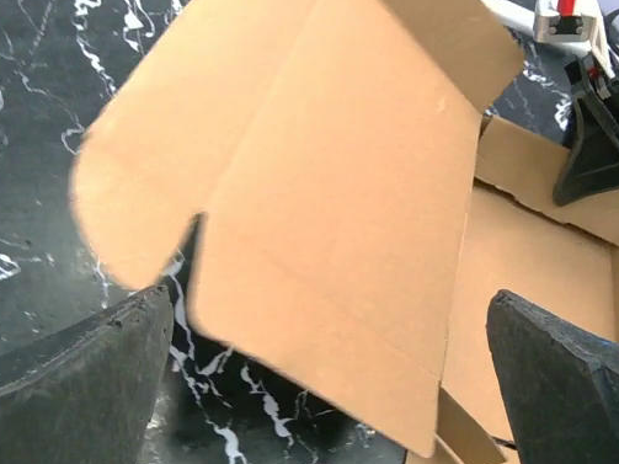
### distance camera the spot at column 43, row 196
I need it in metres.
0.376 m.

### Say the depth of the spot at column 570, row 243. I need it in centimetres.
49.6 cm.

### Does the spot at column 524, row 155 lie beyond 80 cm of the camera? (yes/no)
No.

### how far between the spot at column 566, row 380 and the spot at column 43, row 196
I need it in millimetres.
367 mm.

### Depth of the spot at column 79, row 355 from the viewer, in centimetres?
9.9 cm.

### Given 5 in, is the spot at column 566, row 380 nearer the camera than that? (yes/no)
Yes.

